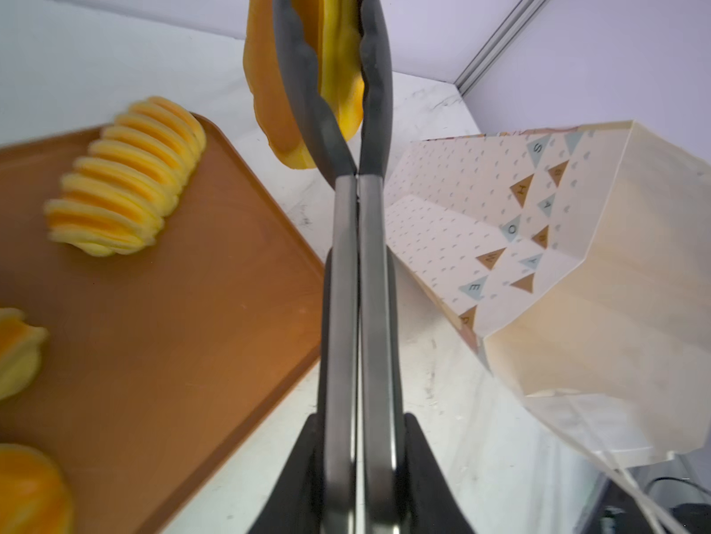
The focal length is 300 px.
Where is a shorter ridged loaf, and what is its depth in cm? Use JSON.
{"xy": [122, 188], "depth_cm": 22.1}
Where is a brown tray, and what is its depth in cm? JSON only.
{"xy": [185, 327], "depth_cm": 24.4}
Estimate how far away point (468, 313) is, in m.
0.156
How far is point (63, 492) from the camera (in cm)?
17.0
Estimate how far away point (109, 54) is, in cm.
30.5
